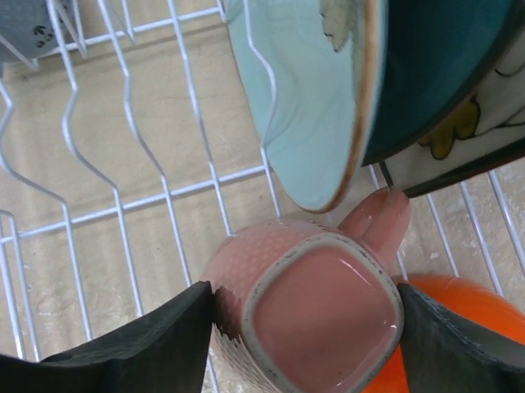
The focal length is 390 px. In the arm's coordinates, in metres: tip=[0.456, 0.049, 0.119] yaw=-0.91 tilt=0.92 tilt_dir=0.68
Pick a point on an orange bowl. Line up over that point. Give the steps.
Orange bowl: at (470, 300)
Spot straight below the gripper: (307, 289)
Offset right in the picture ≈ 0.079 m
Offset up in the picture ≈ -0.009 m
Picture right, in the arm's axes = (cos(yaw), sin(yaw)) = (cos(-0.91), sin(-0.91)) = (0.614, -0.790)
Picture up, in the arm's axes = (-sin(yaw), cos(yaw)) = (0.790, 0.614)
Move = offset right × picture right + offset up × picture up = 0.079 × (0.614, -0.790) + (-0.009) × (0.790, 0.614) = (0.041, -0.068) m
Target = tip + move = (0.456, 0.049) + (0.041, -0.068) = (0.497, -0.019) m
Length of the move = √(0.041² + (-0.068)²) = 0.079 m
Lined up already (within 0.02 m)? 0.079 ≥ 0.02, so no
